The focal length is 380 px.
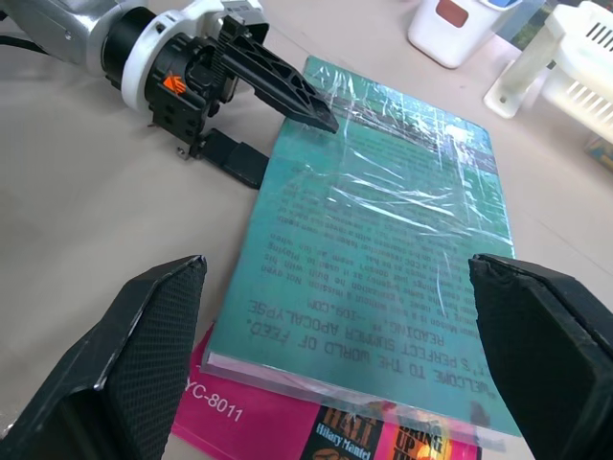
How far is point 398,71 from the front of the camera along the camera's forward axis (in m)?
0.443

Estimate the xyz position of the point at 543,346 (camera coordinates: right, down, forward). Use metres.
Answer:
(0.045, 0.021, 0.069)

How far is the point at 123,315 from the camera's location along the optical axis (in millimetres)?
67

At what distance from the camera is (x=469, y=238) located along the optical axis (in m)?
0.235

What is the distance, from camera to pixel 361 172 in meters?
0.241

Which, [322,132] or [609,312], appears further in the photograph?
[322,132]

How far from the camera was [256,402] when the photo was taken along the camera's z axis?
184 millimetres

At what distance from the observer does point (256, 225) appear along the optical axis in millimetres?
200

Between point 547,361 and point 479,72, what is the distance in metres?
0.535

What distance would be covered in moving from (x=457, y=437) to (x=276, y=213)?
151 mm

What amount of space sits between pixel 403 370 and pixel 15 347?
0.605 feet

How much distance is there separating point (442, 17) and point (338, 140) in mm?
303

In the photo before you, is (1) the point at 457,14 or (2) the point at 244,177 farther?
(1) the point at 457,14

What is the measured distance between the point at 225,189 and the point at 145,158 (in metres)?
0.059

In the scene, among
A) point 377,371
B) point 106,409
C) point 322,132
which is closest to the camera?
point 106,409

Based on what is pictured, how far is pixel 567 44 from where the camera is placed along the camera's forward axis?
38.6cm

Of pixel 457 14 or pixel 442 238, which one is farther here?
pixel 457 14

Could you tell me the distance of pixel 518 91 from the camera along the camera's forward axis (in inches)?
19.55

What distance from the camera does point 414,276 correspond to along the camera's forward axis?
8.01 inches

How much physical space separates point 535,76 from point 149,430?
22.37 inches

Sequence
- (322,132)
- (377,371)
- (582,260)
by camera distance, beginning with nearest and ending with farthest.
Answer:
1. (377,371)
2. (322,132)
3. (582,260)

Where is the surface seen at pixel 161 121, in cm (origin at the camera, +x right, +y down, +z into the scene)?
(-8.8, -6.9, 23.9)

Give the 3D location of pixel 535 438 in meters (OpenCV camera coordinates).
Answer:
(0.044, 0.039, 0.070)
